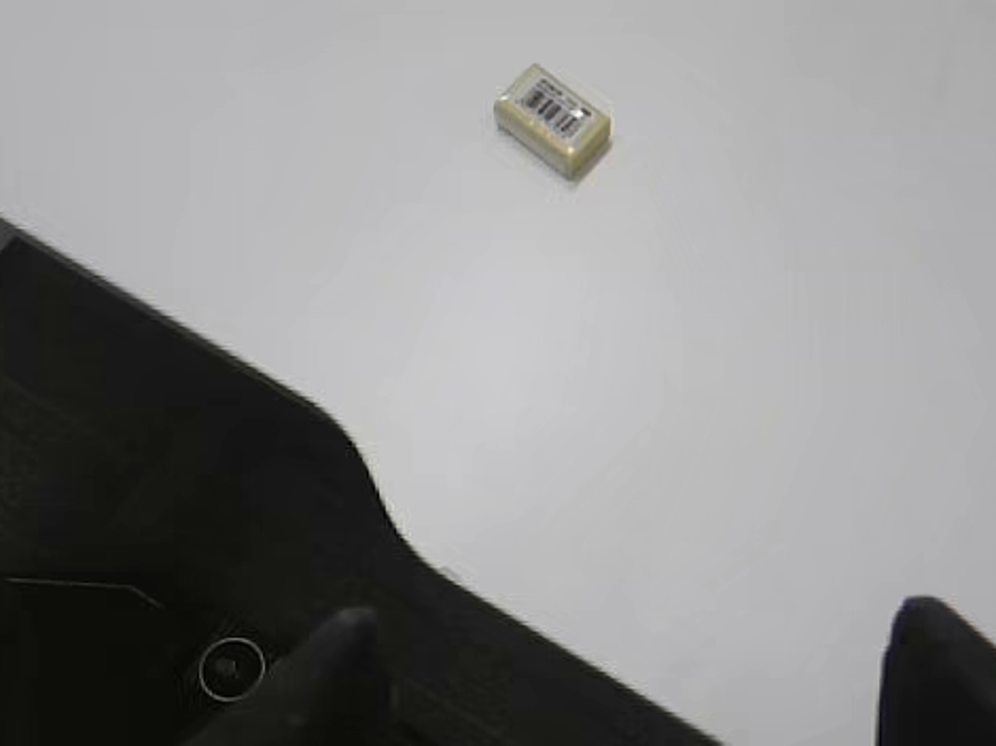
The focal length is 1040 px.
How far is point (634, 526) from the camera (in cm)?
30.5
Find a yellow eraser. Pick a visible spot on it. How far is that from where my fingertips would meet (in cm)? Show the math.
Where the fingertips would meet: at (645, 687), depth ≈ 12.1 cm
Yellow eraser: at (539, 111), depth ≈ 32.7 cm
Ahead = object depth - fingertip depth = 32.7 - 12.1 = 20.6 cm
Right of the fingertips ≈ -3.5 cm
Down from the fingertips ≈ -13.8 cm
Distance = √(ahead² + right² + down²) = √(20.6² + (-3.5)² + (-13.8)²) = 25.0 cm
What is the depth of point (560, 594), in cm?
29.8
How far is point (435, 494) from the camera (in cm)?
30.4
